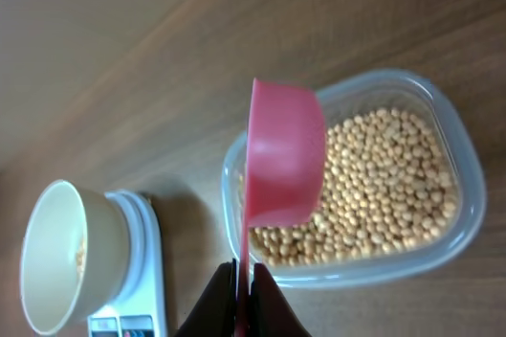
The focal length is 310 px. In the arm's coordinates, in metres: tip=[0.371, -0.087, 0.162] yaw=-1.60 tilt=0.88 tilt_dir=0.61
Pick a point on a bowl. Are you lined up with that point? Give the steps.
Bowl: at (62, 208)
Spot straight below the gripper: (354, 260)
Error right in the picture ≈ -0.371 m
Error up in the picture ≈ 0.049 m
Picture right, in the arm's axes = (cos(yaw), sin(yaw)) = (cos(-1.60), sin(-1.60)) = (-0.029, -1.000)
Picture up, in the arm's axes = (-sin(yaw), cos(yaw)) = (1.000, -0.029)
Move = error right × picture right + error up × picture up = -0.371 × (-0.029, -1.000) + 0.049 × (1.000, -0.029) = (0.060, 0.370) m
Goal = tip + move = (0.371, -0.087) + (0.060, 0.370) = (0.431, 0.283) m
Length of the move = √(0.060² + 0.370²) = 0.375 m
Lined up (within 0.02 m)? 0.375 ≥ 0.02, so no
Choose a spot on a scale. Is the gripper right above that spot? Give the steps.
Scale: at (130, 317)
Spot straight below the gripper: (354, 260)
Error right in the picture ≈ -0.286 m
Error up in the picture ≈ -0.079 m
Picture right, in the arm's axes = (cos(yaw), sin(yaw)) = (cos(-1.60), sin(-1.60)) = (-0.029, -1.000)
Picture up, in the arm's axes = (-sin(yaw), cos(yaw)) = (1.000, -0.029)
Move = error right × picture right + error up × picture up = -0.286 × (-0.029, -1.000) + (-0.079) × (1.000, -0.029) = (-0.071, 0.288) m
Goal = tip + move = (0.371, -0.087) + (-0.071, 0.288) = (0.300, 0.201) m
Length of the move = √((-0.071)² + 0.288²) = 0.297 m
Lined up (within 0.02 m)? 0.297 ≥ 0.02, so no
